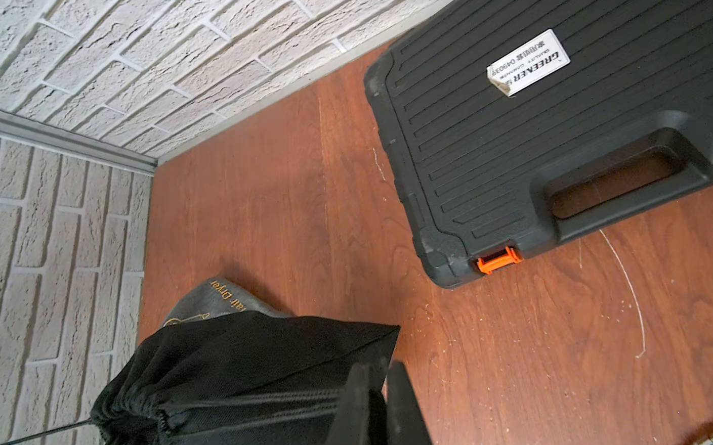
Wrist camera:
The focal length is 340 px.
Quick check: how far is the ribbed black hard case at (619, 93) from point (575, 29)? Round it.
=> Around 3 inches
What depth would a depth sensor at the camera report for the ribbed black hard case at (619, 93)? Round it.
=> Around 10 inches
What is the distance between the camera and point (657, 272)? Round it.
=> Around 11 inches
Now determine: point (648, 151) or point (250, 92), which is farther from the camera?
=> Point (250, 92)
Report the point-to-point distance between point (164, 75) and point (388, 91). Round it.
=> Around 17 inches
